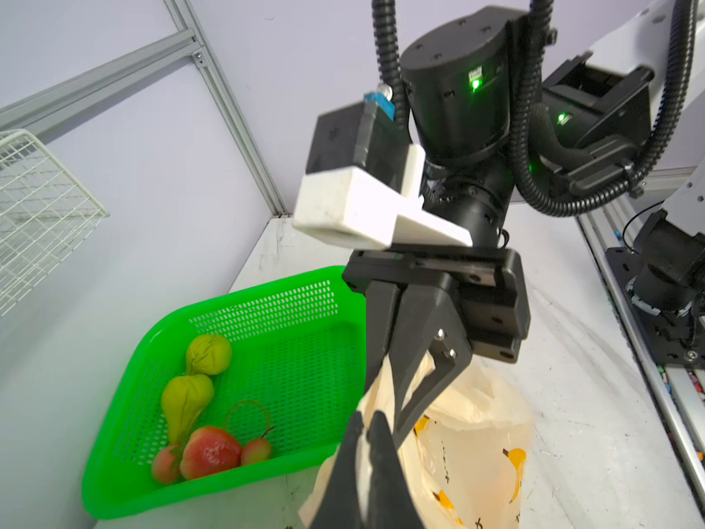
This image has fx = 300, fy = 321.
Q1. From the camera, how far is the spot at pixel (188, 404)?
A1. 44.9 centimeters.

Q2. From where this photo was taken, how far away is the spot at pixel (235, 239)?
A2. 71.8 centimeters.

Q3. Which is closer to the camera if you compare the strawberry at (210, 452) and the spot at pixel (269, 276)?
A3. The strawberry at (210, 452).

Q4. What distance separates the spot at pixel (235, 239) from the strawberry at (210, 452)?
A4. 43.6 centimeters.

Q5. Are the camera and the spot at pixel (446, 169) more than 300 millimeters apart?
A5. No.

